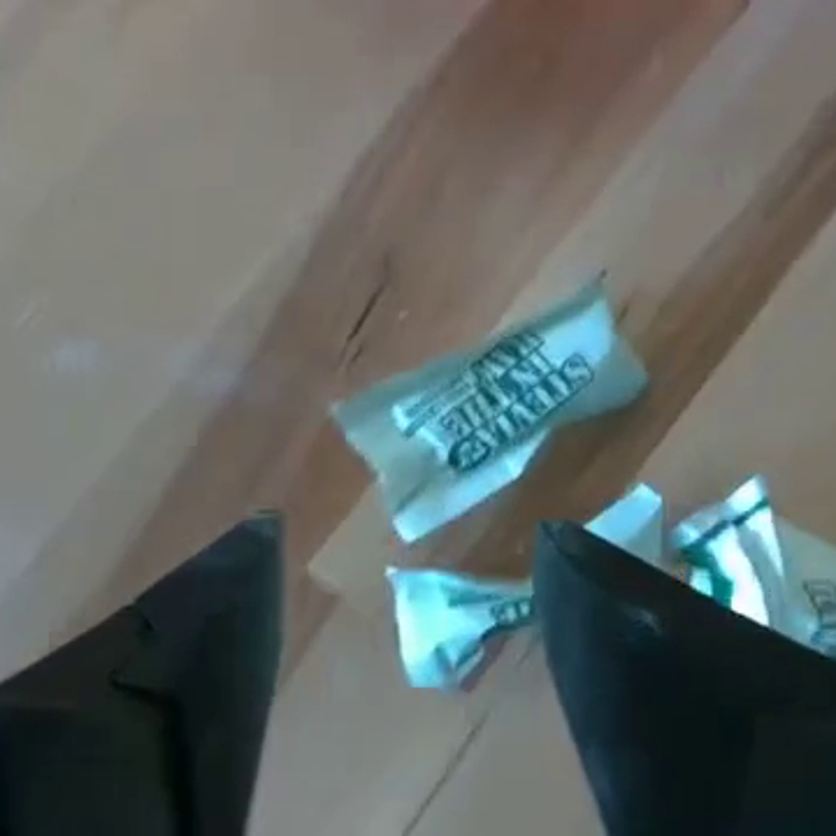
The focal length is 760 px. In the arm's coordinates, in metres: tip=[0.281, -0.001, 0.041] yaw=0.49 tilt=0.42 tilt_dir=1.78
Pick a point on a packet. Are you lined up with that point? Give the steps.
Packet: at (447, 428)
Where the gripper would land: (374, 531)
Gap right in the image ~ 0.013 m
Gap up in the image ~ 0.020 m
Image right, in the arm's axes = (cos(yaw), sin(yaw)) = (cos(0.49), sin(0.49)) = (0.882, 0.471)
Image up, in the arm's axes = (-sin(yaw), cos(yaw)) = (-0.471, 0.882)
Move = gap right * image right + gap up * image up = 0.013 * (0.882, 0.471) + 0.020 * (-0.471, 0.882) = (0.002, 0.024) m
Goal = tip + move = (0.281, -0.001) + (0.002, 0.024) = (0.283, 0.023) m
Distance to move = sqrt(0.002**2 + 0.024**2) = 0.024 m
Lined up (within 0.02 m)? 0.024 >= 0.02, so no
